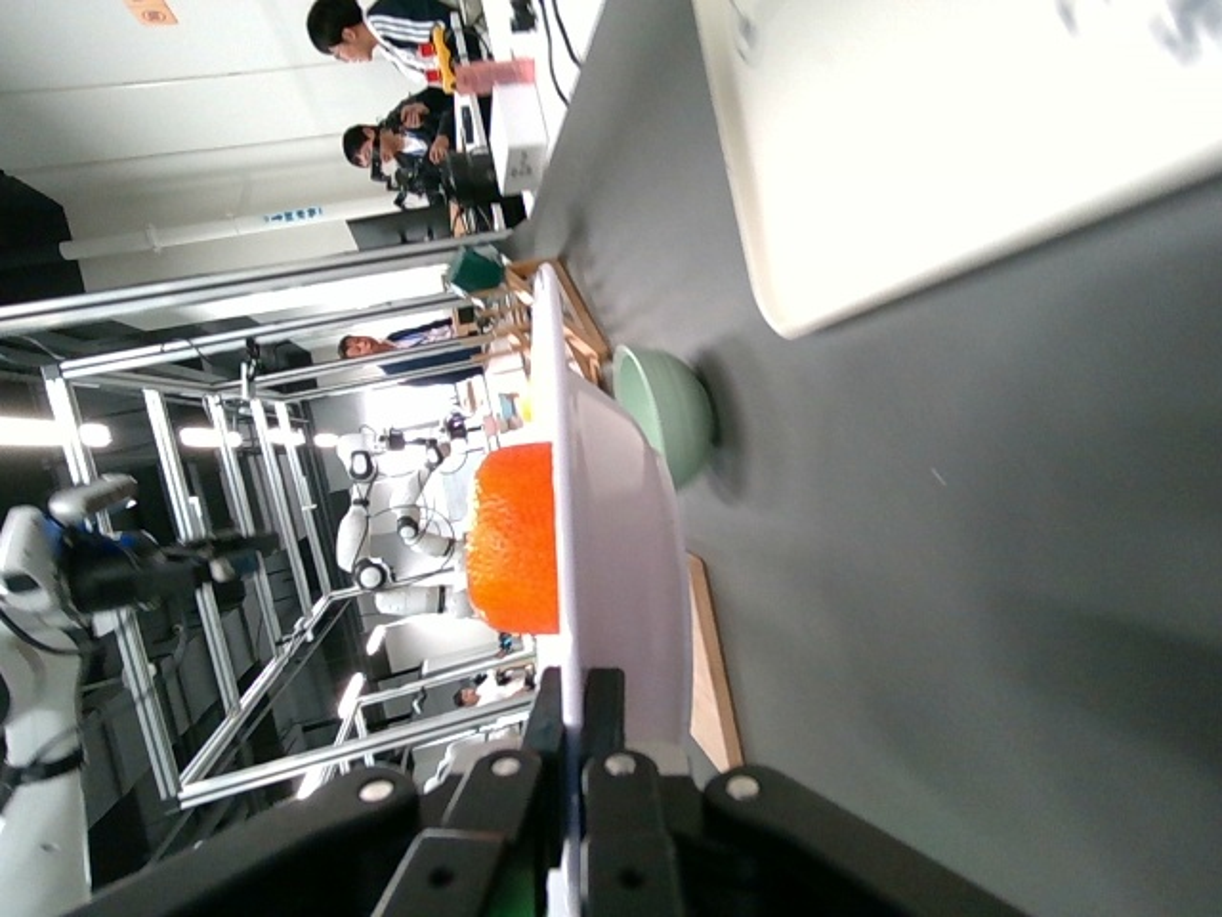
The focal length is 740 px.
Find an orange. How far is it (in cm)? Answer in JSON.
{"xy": [510, 543], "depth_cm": 20.0}
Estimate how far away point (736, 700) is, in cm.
72.0
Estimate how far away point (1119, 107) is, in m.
0.208
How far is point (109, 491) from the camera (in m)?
0.723
